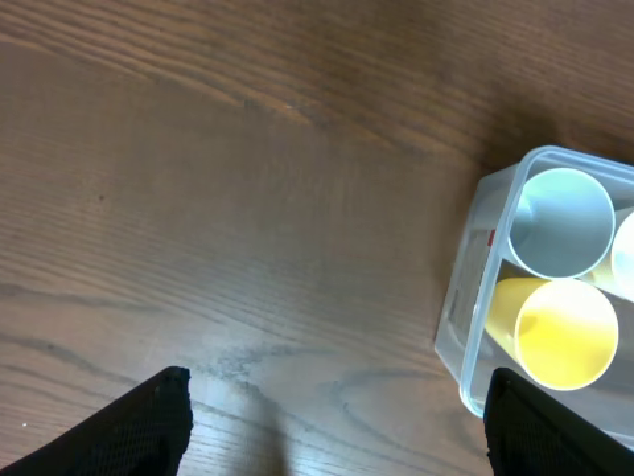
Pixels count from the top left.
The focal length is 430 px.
Q: The spot at pixel (544,384) — depth in centimetres?
A: 28.7cm
Q: What is the true 3D distance from the spot at pixel (514,443) to the spot at pixel (572,27) in centimetres?
A: 40.7cm
Q: what is distance of the spot at pixel (572,27) to the camera
(in centimetres)
A: 36.4cm
Q: Is the spot at pixel (268,277) nearer the camera than the spot at pixel (514,443) is?
A: no
Q: Give the depth of the spot at pixel (197,431) relative to the camera. (in centimetres)
A: 36.9cm
Q: Judging from the image, how far is the spot at pixel (348,31) from the spot at pixel (268,277) in centimetres?
A: 21.7cm
Q: Please determine how far apart the spot at pixel (23,176) and the spot at pixel (544,384) are. (in centimetres)
A: 42.7cm
Q: For this image, determine the depth of the spot at pixel (23,176). (in centimetres)
A: 35.3cm
